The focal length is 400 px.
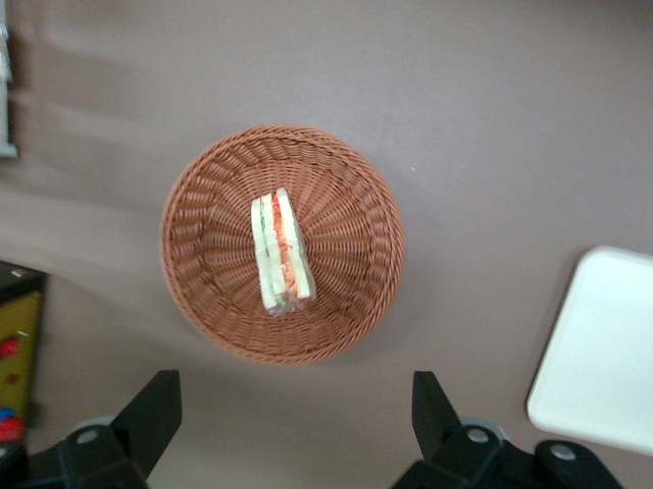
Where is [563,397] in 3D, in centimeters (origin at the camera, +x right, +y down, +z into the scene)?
(33.0, 20.9, 55.4)

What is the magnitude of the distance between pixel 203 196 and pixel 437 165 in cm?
29.6

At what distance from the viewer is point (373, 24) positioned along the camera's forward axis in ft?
1.555

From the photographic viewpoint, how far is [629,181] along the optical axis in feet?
1.643

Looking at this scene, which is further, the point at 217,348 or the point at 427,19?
the point at 217,348

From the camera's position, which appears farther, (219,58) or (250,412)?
(250,412)

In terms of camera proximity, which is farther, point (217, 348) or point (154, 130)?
point (217, 348)

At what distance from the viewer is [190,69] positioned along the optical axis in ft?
1.600

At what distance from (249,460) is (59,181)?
47.3 cm

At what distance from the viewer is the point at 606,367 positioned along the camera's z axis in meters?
0.544

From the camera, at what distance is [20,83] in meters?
0.495

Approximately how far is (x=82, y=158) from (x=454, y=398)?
60.1 cm

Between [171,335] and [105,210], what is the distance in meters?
0.191

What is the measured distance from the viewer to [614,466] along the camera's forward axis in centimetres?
57.4

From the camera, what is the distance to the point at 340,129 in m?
0.496

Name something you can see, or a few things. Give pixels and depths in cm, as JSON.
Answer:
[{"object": "basket", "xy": [352, 195], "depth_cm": 50.0}, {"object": "sandwich", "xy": [281, 252], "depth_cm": 43.2}, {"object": "tray", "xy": [602, 357], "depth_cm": 54.1}]

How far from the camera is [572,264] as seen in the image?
0.521 meters

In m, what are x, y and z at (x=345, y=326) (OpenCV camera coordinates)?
(0.020, 0.098, 0.504)
